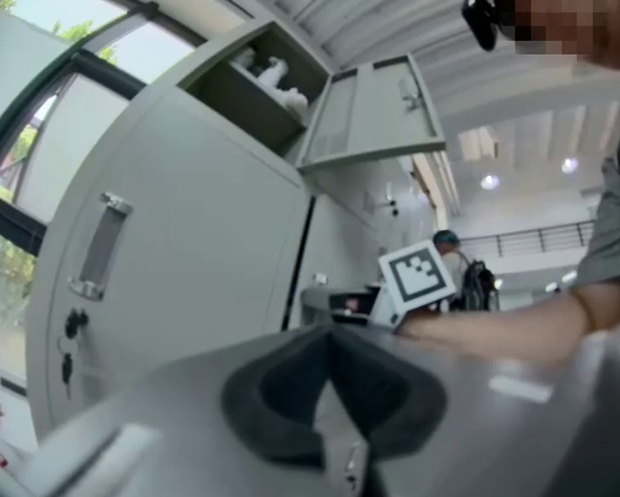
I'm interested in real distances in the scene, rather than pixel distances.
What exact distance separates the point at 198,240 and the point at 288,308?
17.5 cm

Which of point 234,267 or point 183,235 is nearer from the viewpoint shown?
point 183,235

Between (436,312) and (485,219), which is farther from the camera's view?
(485,219)

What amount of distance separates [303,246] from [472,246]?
758.7 cm

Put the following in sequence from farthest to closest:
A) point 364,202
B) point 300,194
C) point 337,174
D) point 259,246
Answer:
point 364,202 → point 337,174 → point 300,194 → point 259,246

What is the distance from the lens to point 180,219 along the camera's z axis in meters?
0.199

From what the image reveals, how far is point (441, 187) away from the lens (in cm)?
488.4

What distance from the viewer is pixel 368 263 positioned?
18.56 inches

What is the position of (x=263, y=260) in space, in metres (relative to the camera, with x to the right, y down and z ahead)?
(-0.068, 0.018, 0.272)

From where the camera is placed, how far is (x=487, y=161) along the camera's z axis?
366.1cm

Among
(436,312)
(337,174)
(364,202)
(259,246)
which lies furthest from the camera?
(364,202)

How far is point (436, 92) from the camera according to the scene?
41.97 inches

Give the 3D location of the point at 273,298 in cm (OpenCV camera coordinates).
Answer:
(-5.5, 7.6, 27.7)

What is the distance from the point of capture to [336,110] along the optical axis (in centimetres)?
37.2

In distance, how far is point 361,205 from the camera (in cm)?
47.1

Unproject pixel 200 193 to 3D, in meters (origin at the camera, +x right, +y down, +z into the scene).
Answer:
(-0.140, -0.068, 0.215)

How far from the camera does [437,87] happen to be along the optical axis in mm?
1024

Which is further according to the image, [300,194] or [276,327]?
[300,194]

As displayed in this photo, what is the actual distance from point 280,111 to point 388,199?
1.455 feet

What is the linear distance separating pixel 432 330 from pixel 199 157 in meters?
0.344

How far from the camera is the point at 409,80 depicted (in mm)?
288

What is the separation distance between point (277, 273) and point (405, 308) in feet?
0.614

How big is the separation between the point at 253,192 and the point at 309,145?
0.573 ft
